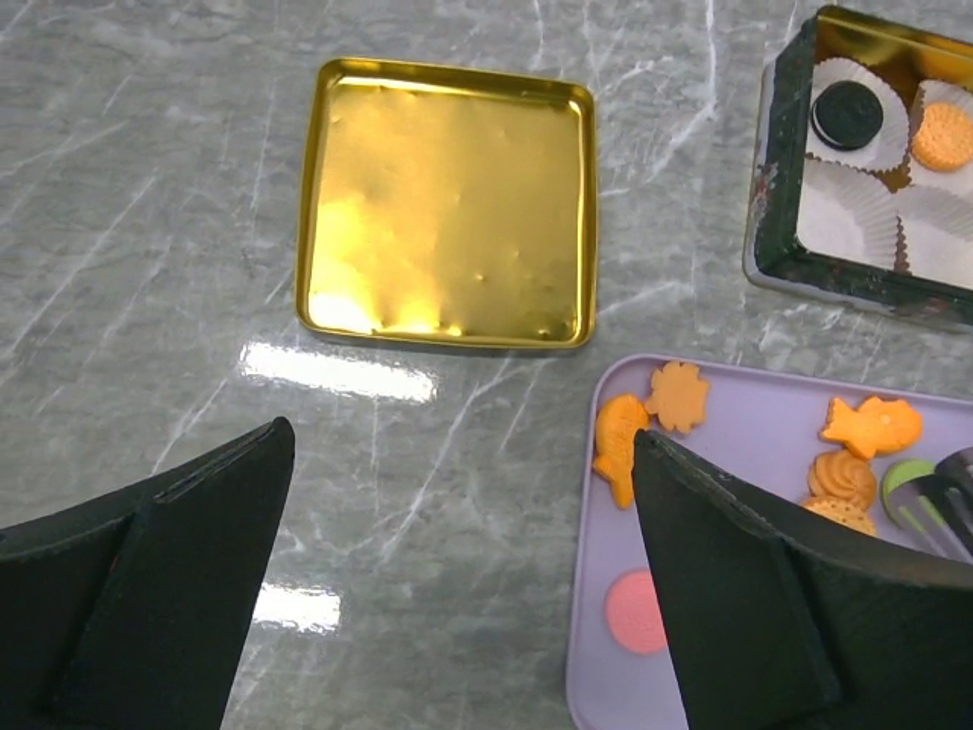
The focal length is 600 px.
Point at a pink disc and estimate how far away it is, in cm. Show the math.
Position in the image: (633, 615)
Edges: (623, 575), (643, 653)
Apparent span = √((643 - 623)² + (653 - 575)²) = 81 px
Real span ≈ 4.3 cm
Depth = focal length · real span / apparent span = 600 · 4.3 / 81 = 31.9 cm
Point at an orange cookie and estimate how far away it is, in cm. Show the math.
Position in the image: (677, 402)
Edges: (673, 429), (682, 363)
Apparent span = √((682 - 673)² + (429 - 363)²) = 67 px
Real span ≈ 4.0 cm
Depth = focal length · real span / apparent span = 600 · 4.0 / 67 = 35.8 cm
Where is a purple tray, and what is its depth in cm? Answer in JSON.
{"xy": [619, 691], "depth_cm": 32.8}
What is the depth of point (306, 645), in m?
0.32
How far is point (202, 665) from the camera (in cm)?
10.4
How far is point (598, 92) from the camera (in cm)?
39.6
